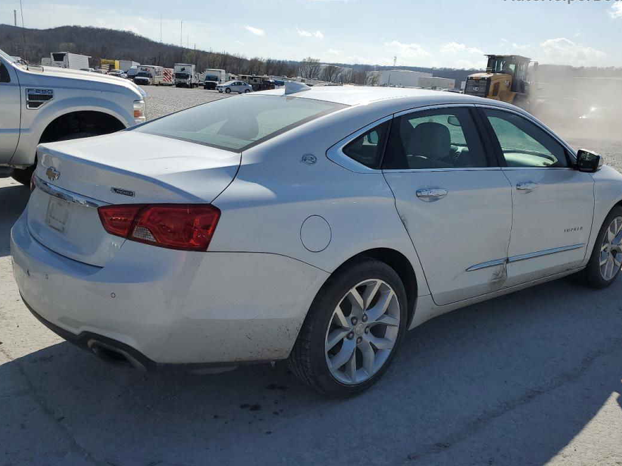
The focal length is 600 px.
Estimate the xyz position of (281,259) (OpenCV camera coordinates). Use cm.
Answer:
(-13, 12, 270)

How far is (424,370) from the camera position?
361cm

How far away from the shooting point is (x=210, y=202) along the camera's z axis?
2.54 meters

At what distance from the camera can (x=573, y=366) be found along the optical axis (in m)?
3.78

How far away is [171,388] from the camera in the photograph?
10.6ft

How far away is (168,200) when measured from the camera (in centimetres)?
253

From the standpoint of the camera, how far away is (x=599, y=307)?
4.82m

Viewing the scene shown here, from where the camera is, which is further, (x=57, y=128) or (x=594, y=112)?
(x=594, y=112)

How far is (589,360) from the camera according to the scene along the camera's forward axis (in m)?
3.87

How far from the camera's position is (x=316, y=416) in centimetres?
304

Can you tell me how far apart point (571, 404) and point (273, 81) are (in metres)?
64.5

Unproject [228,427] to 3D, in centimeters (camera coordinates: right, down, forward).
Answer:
(-40, 94, 291)

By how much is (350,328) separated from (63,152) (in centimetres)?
169

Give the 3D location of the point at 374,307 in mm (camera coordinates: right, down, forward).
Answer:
(337, 399, 3214)

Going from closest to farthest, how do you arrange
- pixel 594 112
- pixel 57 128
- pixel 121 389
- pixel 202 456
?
pixel 202 456
pixel 121 389
pixel 57 128
pixel 594 112

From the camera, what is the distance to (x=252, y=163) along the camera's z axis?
282 cm

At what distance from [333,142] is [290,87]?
1094 millimetres

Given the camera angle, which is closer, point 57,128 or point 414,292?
point 414,292

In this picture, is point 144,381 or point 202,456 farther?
point 144,381

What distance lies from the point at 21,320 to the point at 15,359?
550 millimetres

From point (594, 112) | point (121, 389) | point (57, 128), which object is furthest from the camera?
point (594, 112)

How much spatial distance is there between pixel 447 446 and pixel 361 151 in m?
1.54

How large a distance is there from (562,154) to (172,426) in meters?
3.42
